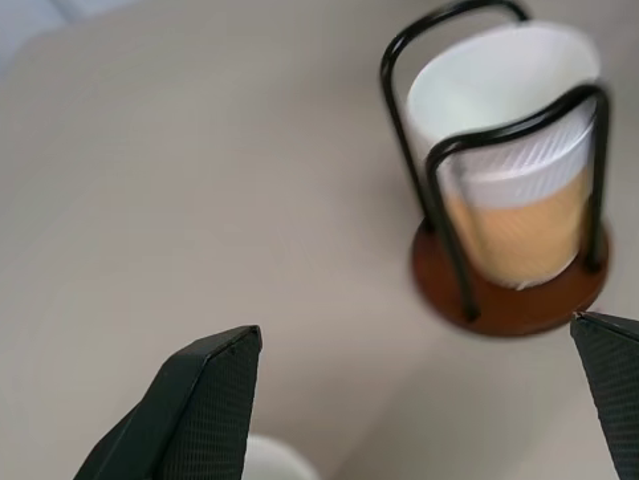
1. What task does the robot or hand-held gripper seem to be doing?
Handling cups and a holder
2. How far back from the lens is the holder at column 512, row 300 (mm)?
256 mm
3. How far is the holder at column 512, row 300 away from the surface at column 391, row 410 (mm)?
82 mm
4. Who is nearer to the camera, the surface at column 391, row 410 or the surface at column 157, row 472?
the surface at column 157, row 472
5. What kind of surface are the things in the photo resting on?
They are resting on a plain, light greyish-beige surface.
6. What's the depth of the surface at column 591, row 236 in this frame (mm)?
235 mm
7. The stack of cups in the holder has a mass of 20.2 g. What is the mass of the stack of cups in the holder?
The stack of cups has a mass of 20.2 g.
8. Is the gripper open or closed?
The gripper is open.
